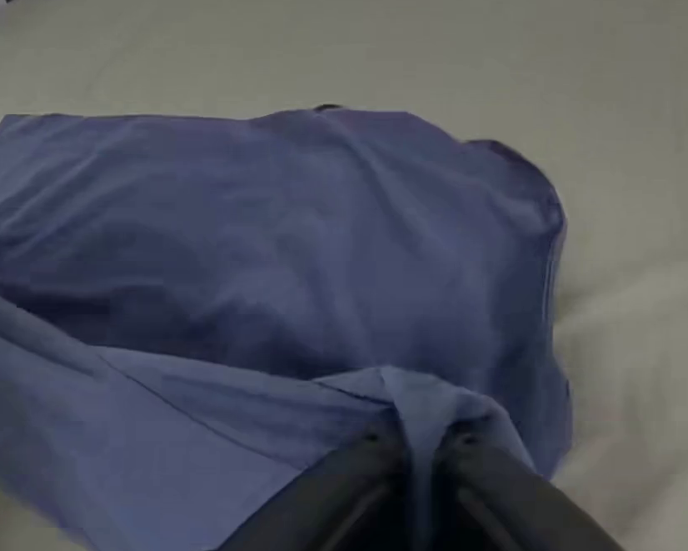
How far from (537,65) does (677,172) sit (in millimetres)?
187

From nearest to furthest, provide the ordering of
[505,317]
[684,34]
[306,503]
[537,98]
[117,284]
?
[306,503] < [505,317] < [117,284] < [537,98] < [684,34]

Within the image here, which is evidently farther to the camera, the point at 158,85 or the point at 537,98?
the point at 158,85

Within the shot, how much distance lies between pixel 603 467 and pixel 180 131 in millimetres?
400

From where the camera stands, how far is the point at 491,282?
0.257 metres

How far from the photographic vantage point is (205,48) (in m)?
0.530

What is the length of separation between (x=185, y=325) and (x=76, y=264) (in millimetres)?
125

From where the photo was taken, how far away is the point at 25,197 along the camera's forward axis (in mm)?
389

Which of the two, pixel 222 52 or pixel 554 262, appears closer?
pixel 554 262

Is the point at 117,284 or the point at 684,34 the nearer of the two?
the point at 117,284

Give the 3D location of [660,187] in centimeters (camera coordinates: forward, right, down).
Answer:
(29.1, 23.2, -6.0)

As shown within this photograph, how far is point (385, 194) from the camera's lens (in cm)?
29.6

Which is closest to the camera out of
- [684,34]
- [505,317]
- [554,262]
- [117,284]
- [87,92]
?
[505,317]

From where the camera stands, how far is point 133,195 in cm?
35.6

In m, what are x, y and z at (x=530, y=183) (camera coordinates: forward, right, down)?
(0.295, 0.124, -0.060)

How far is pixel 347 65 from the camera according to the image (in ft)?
1.482

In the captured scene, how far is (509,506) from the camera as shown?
7.2 centimetres

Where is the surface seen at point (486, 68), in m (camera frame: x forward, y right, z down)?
(0.415, 0.135, -0.201)

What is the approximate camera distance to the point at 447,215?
0.927 ft

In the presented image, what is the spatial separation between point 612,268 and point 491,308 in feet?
0.301

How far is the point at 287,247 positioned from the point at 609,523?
239 mm

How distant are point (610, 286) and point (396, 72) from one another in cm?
29.4

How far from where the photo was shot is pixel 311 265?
285 mm
